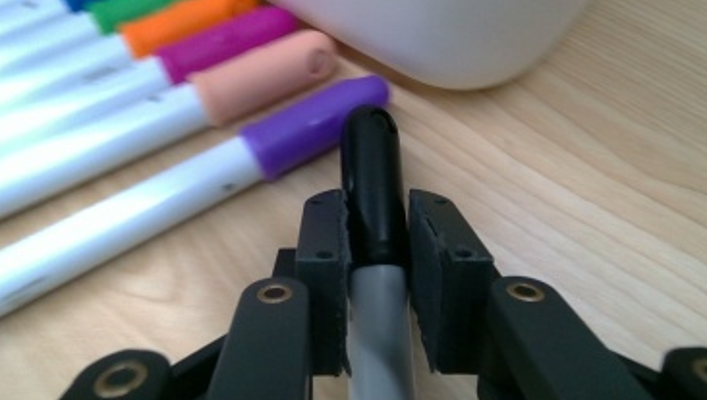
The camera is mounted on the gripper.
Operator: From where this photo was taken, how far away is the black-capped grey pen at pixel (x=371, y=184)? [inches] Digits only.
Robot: 3.7
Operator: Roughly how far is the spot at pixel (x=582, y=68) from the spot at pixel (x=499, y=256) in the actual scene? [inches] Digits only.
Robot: 3.1
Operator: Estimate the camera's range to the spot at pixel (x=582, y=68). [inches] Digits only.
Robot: 5.9
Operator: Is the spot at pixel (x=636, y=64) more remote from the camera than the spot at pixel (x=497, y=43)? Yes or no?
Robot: yes
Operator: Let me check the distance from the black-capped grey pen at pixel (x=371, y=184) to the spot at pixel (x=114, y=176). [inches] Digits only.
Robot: 3.4
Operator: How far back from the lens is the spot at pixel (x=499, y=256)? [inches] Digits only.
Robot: 4.7
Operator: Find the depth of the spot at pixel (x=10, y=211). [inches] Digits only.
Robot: 4.7
